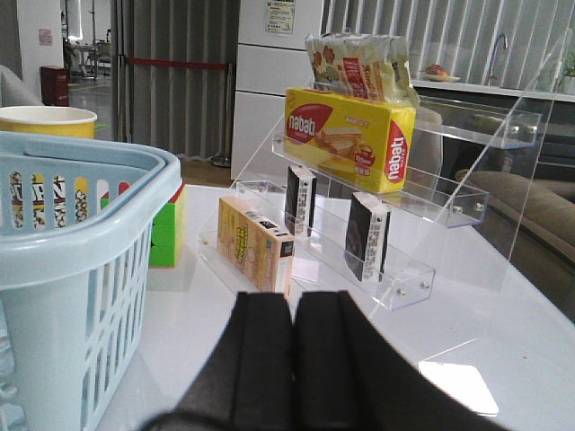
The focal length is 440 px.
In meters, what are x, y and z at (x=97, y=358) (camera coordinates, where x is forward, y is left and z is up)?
(0.299, 0.125, -0.103)

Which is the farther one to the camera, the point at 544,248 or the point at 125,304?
the point at 544,248

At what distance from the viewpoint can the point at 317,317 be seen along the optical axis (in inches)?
4.00

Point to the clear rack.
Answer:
[404,270]

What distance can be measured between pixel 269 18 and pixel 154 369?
3.01 meters

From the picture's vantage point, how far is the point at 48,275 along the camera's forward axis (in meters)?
0.20

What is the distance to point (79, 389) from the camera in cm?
27.0

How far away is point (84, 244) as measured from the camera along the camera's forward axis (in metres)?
0.21

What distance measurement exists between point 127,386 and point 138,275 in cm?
9.7

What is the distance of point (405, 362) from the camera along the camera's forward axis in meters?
0.08

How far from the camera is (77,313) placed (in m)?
0.24

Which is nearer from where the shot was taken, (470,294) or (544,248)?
(470,294)

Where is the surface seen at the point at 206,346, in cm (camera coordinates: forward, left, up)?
(43.4, 7.7, -13.8)

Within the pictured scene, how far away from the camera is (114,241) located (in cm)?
23.1

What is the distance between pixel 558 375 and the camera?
44.0 cm

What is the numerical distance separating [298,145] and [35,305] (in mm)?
398

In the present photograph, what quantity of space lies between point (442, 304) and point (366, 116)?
0.26m

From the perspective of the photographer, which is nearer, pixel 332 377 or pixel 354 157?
pixel 332 377

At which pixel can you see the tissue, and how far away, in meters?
(366, 235), 0.410 meters
